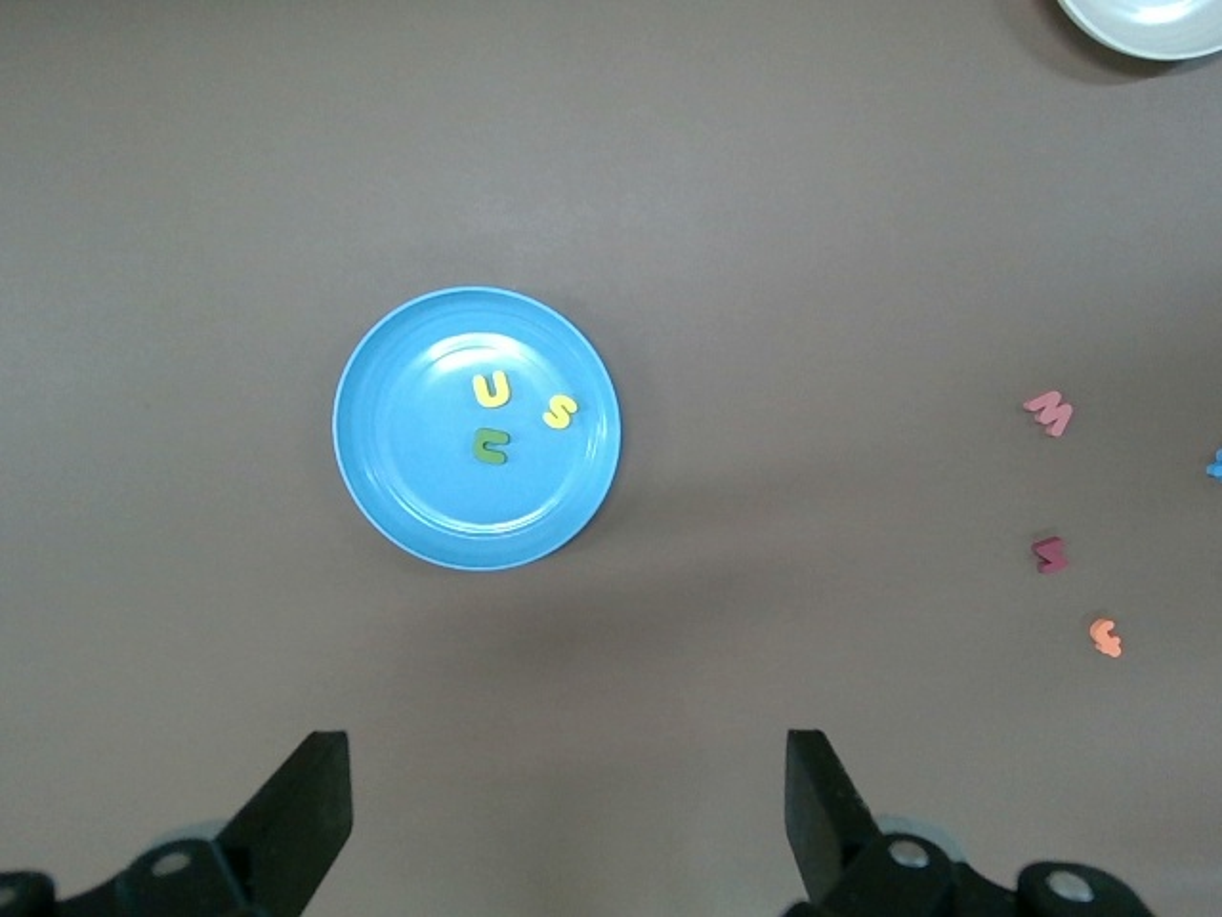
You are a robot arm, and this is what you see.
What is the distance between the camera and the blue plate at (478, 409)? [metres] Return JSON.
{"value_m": 0.53}
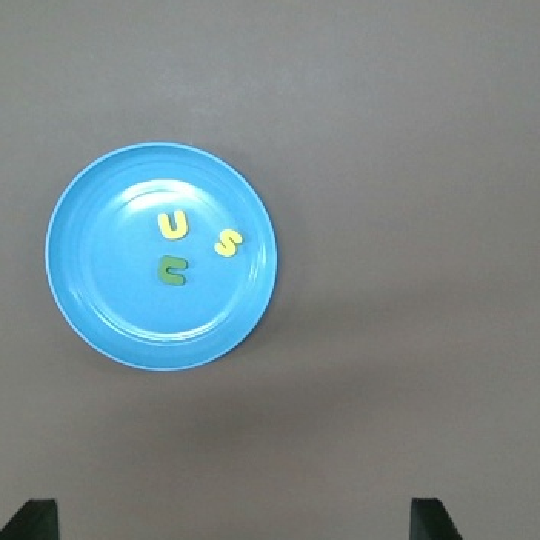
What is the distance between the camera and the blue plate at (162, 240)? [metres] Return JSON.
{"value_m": 0.53}
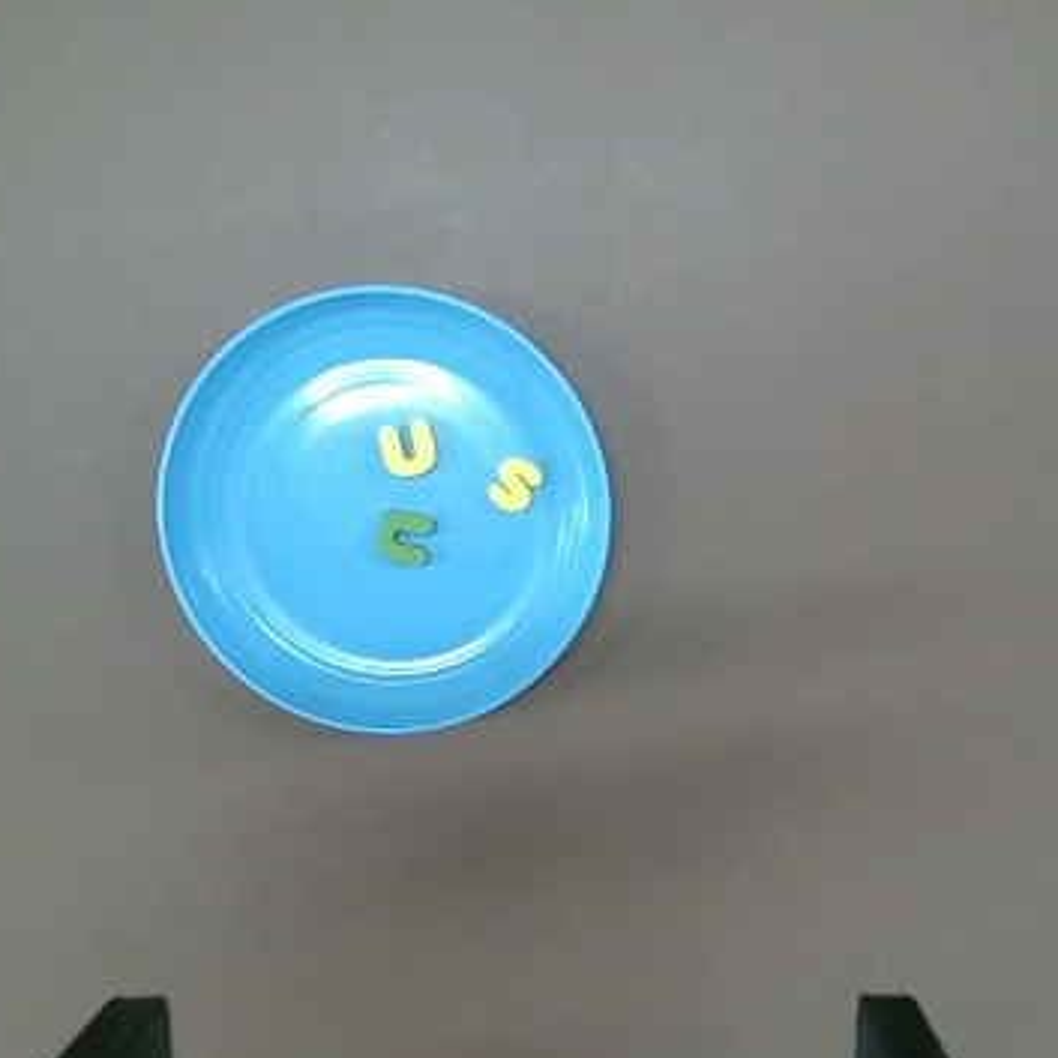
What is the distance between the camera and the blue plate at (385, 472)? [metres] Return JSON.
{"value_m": 0.52}
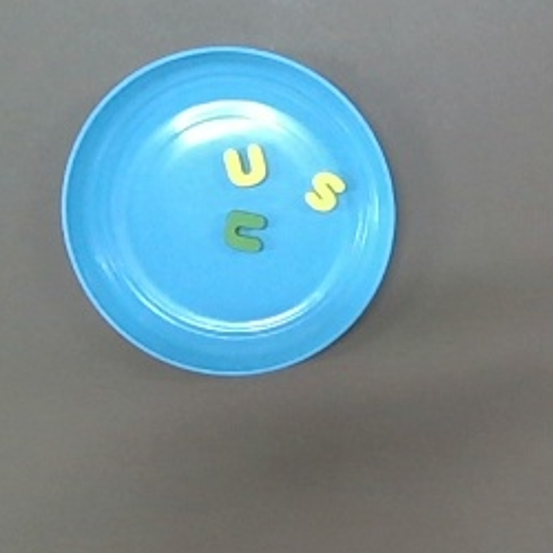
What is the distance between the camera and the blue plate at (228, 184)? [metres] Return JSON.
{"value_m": 0.53}
